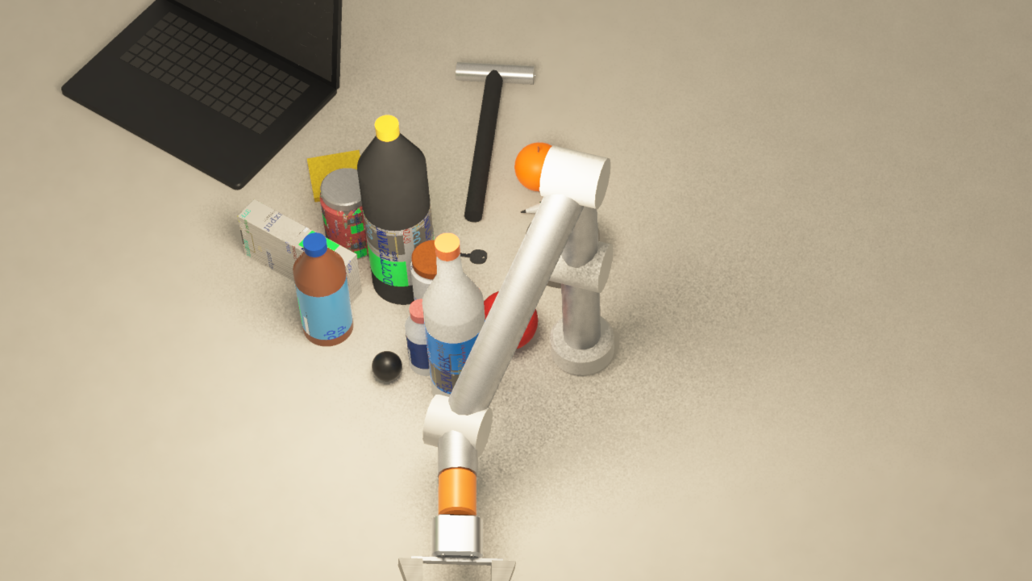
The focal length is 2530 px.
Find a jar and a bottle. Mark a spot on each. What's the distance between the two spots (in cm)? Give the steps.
Jar: pixel (343, 211), depth ≈ 333.7 cm
Bottle: pixel (322, 293), depth ≈ 324.2 cm
Offset in the image plane ≈ 11.0 cm
Depth offset = 333.7 - 324.2 = 9.5 cm
Total distance = √(offset in the image plane² + depth offset²) = √(11.0² + 9.5²) = 14.5 cm
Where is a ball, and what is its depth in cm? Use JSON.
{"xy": [386, 365], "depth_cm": 326.2}
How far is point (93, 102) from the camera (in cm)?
360.0
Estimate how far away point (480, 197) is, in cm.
344.8
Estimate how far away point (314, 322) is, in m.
3.29
